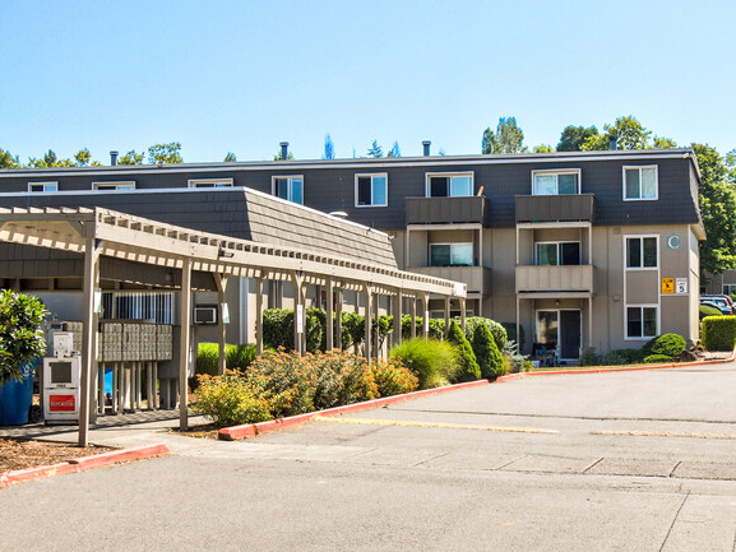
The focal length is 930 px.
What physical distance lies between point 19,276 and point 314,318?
876 centimetres

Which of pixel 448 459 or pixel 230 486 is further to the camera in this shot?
pixel 448 459

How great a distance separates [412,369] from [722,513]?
13571 mm

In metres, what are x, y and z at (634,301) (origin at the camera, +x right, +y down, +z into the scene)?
(11.10, 1.06, 38.90)

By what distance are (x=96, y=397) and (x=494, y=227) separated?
91.3 feet

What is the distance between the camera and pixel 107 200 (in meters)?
21.2

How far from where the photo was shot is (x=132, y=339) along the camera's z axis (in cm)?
1529

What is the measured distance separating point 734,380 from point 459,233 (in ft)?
55.3

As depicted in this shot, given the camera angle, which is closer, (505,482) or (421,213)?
(505,482)

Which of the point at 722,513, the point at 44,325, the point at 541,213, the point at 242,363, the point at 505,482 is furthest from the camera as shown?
the point at 541,213

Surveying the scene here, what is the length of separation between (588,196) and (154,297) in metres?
20.4

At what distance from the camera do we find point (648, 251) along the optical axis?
128ft

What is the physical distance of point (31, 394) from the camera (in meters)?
13.8

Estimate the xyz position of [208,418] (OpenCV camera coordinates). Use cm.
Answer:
(-258, 231, 1507)

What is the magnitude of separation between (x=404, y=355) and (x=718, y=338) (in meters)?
21.6

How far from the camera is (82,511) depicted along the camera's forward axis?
807 cm

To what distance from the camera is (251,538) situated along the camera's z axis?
7.28 m

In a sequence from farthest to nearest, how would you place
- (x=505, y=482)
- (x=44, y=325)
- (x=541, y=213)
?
(x=541, y=213), (x=44, y=325), (x=505, y=482)

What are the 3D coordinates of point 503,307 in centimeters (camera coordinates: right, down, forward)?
(581, 137, 4011)

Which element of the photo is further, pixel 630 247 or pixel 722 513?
pixel 630 247

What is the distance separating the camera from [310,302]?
2805cm

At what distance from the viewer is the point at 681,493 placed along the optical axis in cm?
931

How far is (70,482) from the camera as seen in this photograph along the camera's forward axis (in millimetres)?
9400
